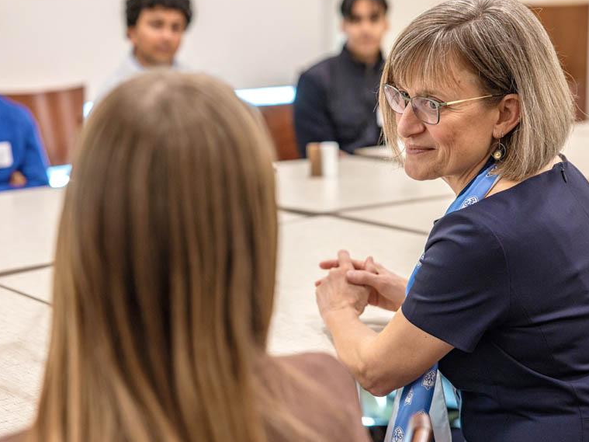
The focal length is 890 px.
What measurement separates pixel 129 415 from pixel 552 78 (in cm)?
89

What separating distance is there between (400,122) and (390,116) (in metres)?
0.08

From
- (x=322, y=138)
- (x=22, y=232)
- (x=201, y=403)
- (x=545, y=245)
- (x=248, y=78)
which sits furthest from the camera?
(x=248, y=78)

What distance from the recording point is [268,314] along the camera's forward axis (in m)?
0.76

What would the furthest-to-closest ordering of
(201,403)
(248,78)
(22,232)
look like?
(248,78) → (22,232) → (201,403)

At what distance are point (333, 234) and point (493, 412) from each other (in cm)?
106

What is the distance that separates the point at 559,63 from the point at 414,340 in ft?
1.57

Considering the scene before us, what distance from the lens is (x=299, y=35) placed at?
558 cm

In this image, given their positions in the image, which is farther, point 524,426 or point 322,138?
point 322,138

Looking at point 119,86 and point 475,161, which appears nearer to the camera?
point 119,86

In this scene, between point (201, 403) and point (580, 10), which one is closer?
point (201, 403)

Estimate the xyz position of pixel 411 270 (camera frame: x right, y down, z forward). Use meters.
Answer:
(0.25, 0.11, 1.95)

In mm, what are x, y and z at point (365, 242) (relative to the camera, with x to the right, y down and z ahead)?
(174, 54, 2210)

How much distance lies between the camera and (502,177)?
1.32m

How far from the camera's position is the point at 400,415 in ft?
4.68

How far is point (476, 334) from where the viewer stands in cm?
124

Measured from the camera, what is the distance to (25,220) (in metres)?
2.54

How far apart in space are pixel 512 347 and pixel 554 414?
0.11 metres

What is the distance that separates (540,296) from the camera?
1239mm

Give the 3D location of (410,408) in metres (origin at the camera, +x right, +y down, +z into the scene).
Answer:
(0.18, 0.29, 1.40)

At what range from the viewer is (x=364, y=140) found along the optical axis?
4081 mm

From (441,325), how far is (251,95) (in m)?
4.30

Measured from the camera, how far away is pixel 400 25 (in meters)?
5.85
